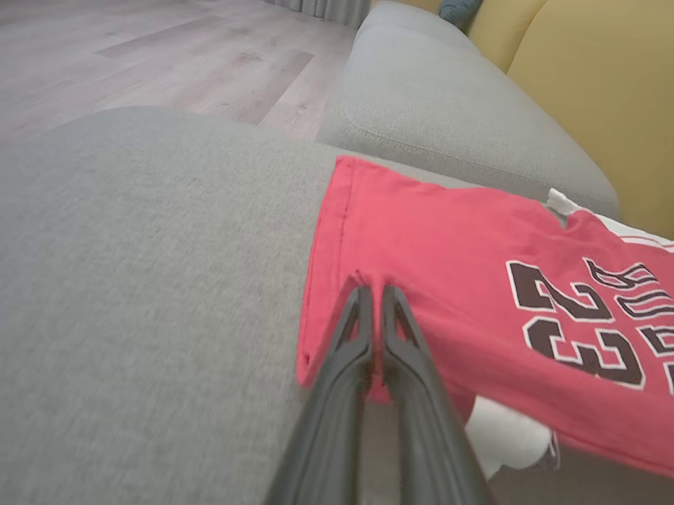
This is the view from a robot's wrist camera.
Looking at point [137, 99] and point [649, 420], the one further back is point [137, 99].
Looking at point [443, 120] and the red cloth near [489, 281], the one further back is point [443, 120].
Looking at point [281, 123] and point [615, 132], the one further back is point [281, 123].
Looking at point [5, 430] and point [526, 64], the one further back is point [526, 64].
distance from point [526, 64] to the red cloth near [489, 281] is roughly 1319 mm
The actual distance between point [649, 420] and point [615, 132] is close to 765 mm.
